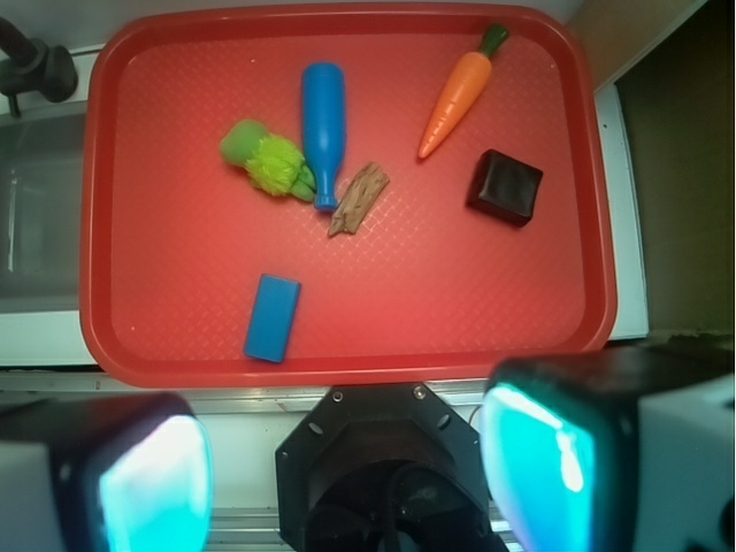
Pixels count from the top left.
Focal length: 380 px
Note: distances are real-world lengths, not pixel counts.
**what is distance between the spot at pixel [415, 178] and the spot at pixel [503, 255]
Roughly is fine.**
~9cm.

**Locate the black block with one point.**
[505, 188]

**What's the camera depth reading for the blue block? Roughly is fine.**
~26cm.

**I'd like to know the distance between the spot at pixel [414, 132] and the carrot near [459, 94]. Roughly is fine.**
~4cm.

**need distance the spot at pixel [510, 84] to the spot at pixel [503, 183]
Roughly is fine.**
~10cm.

